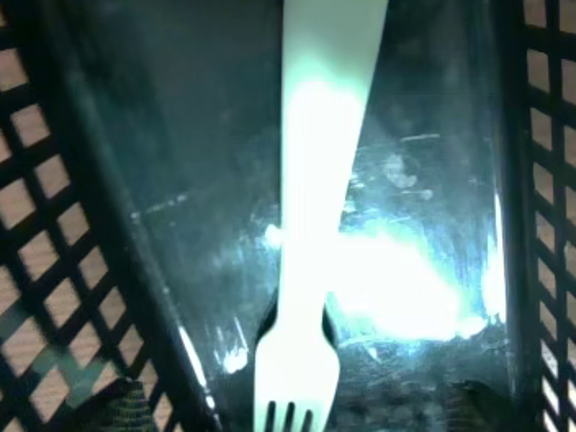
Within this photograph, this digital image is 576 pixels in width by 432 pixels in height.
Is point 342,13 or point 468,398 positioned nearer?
point 468,398

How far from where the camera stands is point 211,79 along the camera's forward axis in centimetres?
12.5

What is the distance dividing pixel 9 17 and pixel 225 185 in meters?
0.060

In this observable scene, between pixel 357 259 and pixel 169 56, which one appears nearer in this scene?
pixel 169 56

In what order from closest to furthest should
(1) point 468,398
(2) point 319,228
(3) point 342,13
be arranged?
(1) point 468,398
(3) point 342,13
(2) point 319,228

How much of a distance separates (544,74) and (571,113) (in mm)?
12

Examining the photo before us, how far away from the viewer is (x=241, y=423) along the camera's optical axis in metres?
0.169

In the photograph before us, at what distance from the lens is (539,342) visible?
0.138 meters

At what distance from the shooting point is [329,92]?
12.1cm

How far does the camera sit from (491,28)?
118 mm

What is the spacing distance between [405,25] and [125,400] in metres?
0.096

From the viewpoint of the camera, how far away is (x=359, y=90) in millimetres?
121

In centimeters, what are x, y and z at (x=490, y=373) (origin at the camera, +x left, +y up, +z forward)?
(-6.0, -4.7, 15.7)

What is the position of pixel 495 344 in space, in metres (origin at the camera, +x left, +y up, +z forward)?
(-0.059, -0.037, 0.152)

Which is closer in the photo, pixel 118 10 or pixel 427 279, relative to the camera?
pixel 118 10

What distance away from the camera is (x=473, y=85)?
12.4 cm

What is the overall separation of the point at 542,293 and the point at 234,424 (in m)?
0.100

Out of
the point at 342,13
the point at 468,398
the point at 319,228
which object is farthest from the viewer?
the point at 319,228

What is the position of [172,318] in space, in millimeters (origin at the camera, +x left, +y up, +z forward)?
(33, -29, 150)

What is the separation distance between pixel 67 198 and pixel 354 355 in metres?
0.091

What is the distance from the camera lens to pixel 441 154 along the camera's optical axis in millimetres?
131

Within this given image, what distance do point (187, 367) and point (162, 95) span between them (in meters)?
0.080

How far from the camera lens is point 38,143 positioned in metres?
0.114
